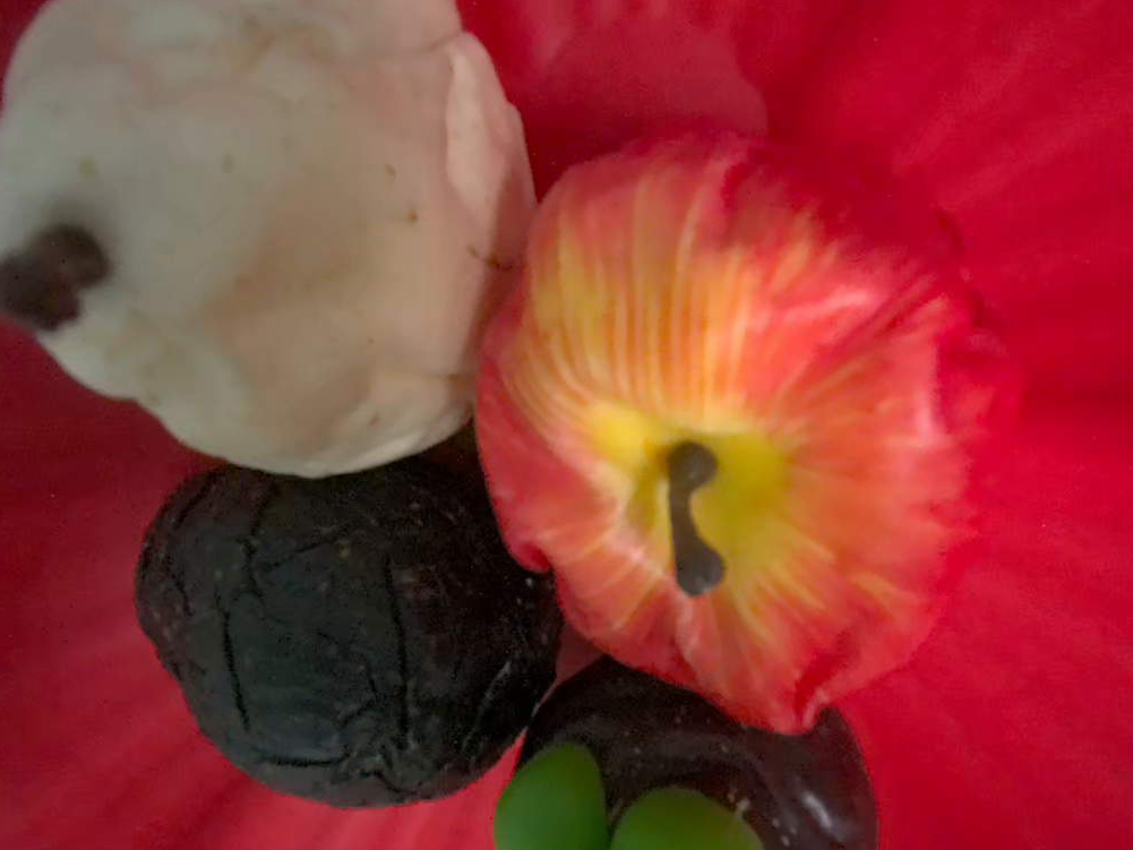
**Question:** Does a leftward nudge carry the red apple away from the centre or toward the centre of the image?
[A] away from the centre
[B] toward the centre
**Answer:** B

**Question:** Which half of the photo would a careless crop have to discard to lose the red apple, left or right?
[A] right
[B] left
**Answer:** A

